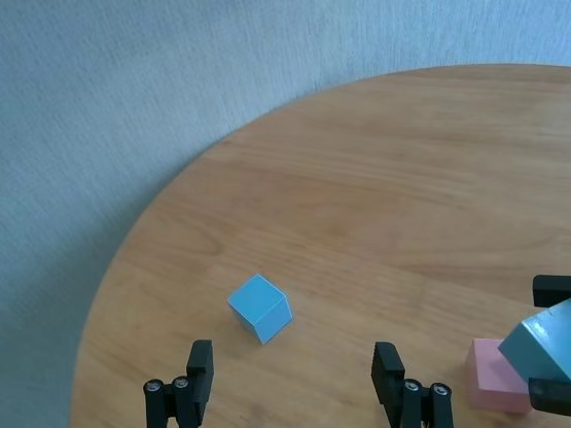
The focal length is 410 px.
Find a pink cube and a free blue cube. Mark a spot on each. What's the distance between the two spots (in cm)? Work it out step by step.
Pink cube: at (496, 377), depth ≈ 21.2 cm
Free blue cube: at (259, 307), depth ≈ 27.3 cm
Offset in the image plane ≈ 13.0 cm
Depth offset = 27.3 - 21.2 = 6.1 cm
Straight-line distance = sqrt(offset in the image plane^2 + depth offset^2) = sqrt(13.0^2 + 6.1^2) = 14.4 cm
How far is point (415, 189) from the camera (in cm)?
35.3
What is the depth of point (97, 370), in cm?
30.4
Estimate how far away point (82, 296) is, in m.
0.50
